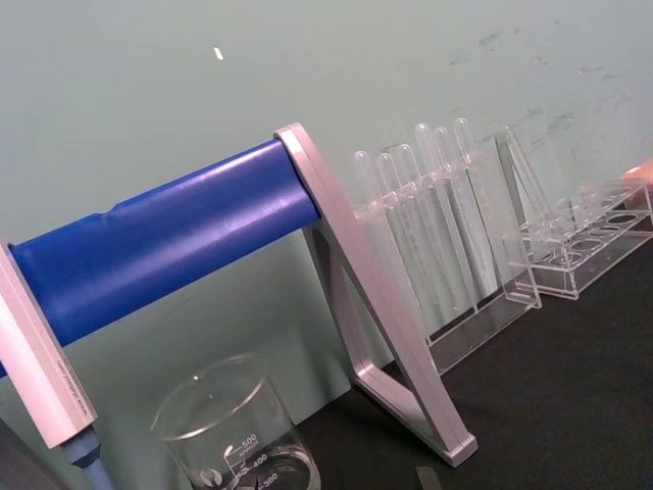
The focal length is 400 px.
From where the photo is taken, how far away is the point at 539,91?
609 mm

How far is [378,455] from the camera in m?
0.38

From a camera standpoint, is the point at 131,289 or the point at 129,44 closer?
the point at 131,289

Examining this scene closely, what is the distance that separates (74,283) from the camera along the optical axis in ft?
0.79

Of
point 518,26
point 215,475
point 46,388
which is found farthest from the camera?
point 518,26

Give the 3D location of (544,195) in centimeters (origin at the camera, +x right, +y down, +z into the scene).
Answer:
(33.4, -6.7, 61.7)

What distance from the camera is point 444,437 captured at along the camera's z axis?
1.101 ft

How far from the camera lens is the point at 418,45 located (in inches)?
20.63

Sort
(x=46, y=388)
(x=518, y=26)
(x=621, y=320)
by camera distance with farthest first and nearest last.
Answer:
(x=518, y=26), (x=621, y=320), (x=46, y=388)

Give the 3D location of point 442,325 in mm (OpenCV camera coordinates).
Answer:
(148, 112, 521)

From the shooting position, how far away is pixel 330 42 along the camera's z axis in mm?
480

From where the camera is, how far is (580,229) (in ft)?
1.91

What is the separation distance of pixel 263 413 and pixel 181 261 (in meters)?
0.15

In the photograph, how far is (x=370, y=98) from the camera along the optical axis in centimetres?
50.6

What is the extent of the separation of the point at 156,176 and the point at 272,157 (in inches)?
7.41

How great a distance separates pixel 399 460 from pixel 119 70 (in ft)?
1.52

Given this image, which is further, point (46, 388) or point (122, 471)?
point (122, 471)

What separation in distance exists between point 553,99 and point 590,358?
42.0 centimetres

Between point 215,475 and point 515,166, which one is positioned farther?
point 515,166

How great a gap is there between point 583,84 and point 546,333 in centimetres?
44.4

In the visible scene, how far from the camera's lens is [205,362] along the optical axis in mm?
439

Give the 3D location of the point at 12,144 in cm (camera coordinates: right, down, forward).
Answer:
(-29.4, -8.8, 37.1)

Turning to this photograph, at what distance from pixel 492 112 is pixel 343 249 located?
399 mm
